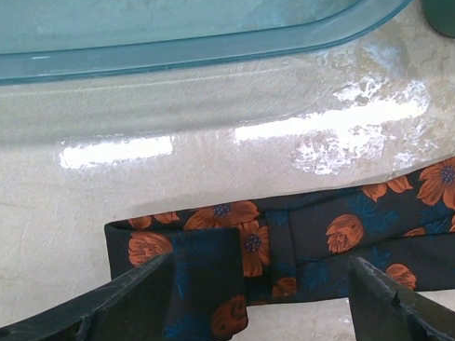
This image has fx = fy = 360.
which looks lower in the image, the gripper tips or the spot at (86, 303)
the spot at (86, 303)

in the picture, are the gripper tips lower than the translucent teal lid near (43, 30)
yes

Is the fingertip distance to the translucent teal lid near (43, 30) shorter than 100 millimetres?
no

